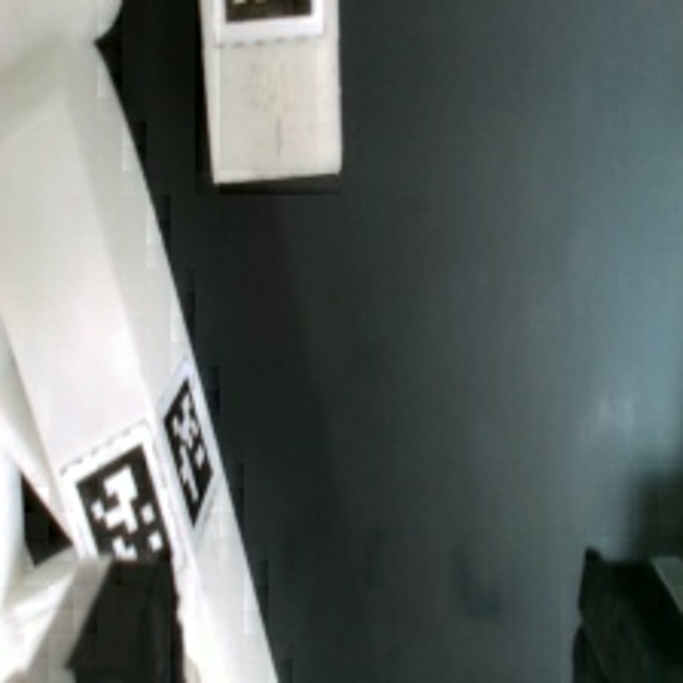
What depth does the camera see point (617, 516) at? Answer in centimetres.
Around 16.3 centimetres.
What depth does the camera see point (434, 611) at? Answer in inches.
Around 6.7 inches.
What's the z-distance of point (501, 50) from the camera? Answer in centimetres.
Around 13.8 centimetres.
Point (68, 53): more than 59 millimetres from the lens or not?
Yes.
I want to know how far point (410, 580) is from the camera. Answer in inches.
Around 6.6 inches.
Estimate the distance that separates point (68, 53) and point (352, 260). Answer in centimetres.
Around 8.0 centimetres.
